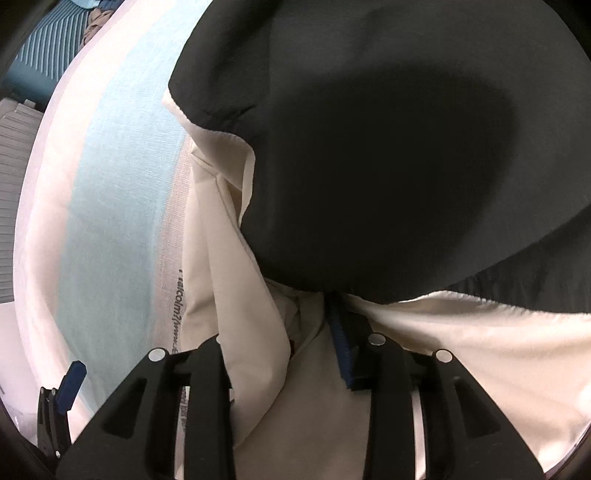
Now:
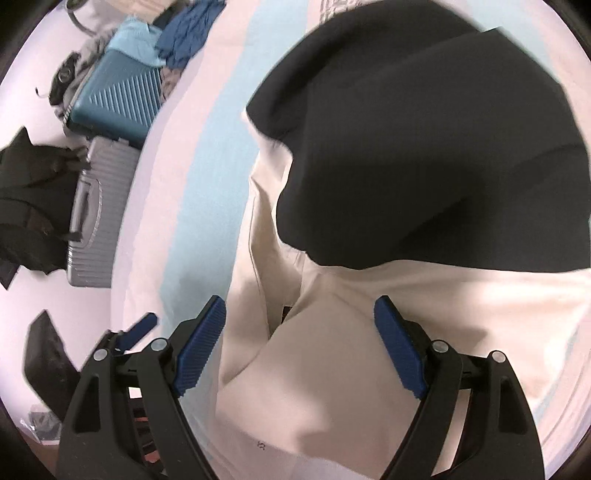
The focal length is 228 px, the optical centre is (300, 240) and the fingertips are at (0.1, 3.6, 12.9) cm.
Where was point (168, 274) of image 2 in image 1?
[63, 296]
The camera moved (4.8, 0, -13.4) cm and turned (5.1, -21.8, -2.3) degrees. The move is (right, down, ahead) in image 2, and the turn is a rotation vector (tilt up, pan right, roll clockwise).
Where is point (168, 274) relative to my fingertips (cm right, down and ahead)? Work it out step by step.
In image 1: (63, 296)
Lens distortion: too large to triangulate
Estimated depth ≈ 30.3 cm
Right of the camera ≈ -20.0 cm
Down from the camera ≈ 5.2 cm
From the fingertips = (right, down, depth) − fingertips = (-20.0, 5.2, 30.3) − (0.1, 3.6, 12.9) = (-20.1, 1.6, 17.4) cm
Between the fingers? no
